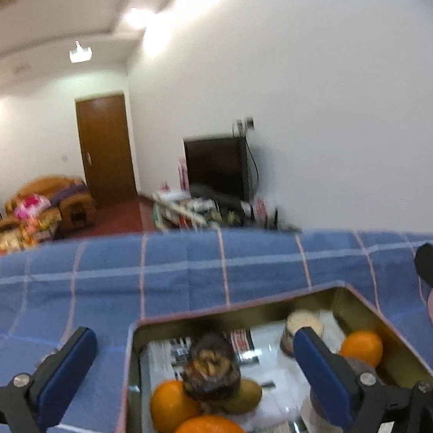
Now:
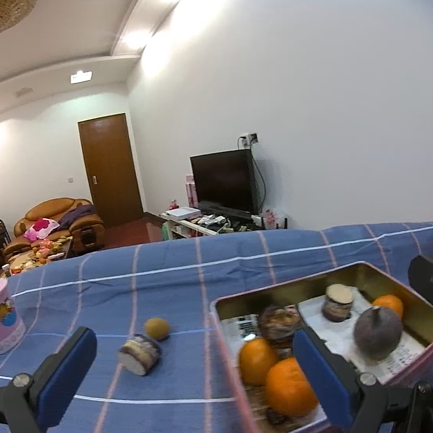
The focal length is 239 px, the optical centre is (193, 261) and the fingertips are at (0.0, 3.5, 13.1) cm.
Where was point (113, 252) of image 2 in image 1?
[59, 247]
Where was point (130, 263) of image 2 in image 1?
[72, 261]
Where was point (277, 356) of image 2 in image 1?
[196, 408]
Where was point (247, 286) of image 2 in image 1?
[192, 302]
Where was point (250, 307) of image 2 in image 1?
[190, 327]
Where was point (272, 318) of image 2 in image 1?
[196, 362]
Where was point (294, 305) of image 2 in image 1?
[245, 330]
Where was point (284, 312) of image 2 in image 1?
[209, 356]
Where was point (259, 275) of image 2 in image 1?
[210, 289]
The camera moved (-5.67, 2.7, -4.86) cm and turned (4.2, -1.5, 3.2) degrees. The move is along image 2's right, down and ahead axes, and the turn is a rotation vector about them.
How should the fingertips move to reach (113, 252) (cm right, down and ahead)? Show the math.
Match in image 1: (59, 247)
Lens distortion: too large to triangulate
Estimated depth: about 35.1 cm
Right of the camera: about -12.3 cm
Down from the camera: about -1.4 cm
From the fingertips = (right, down, depth) - fingertips = (-12.3, -1.4, 35.1) - (0.0, 3.5, 13.1) = (-12.3, -4.9, 22.0) cm
Would the fingertips close on that exact spot? no
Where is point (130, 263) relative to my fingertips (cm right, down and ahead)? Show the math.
Match in image 1: (72, 261)
Lens distortion: too large to triangulate
Estimated depth: about 32.8 cm
Right of the camera: about -8.9 cm
Down from the camera: about 0.2 cm
From the fingertips = (right, down, depth) - fingertips = (-8.9, 0.2, 32.8) - (0.0, 3.5, 13.1) = (-8.9, -3.3, 19.7) cm
Would the fingertips close on that exact spot? no
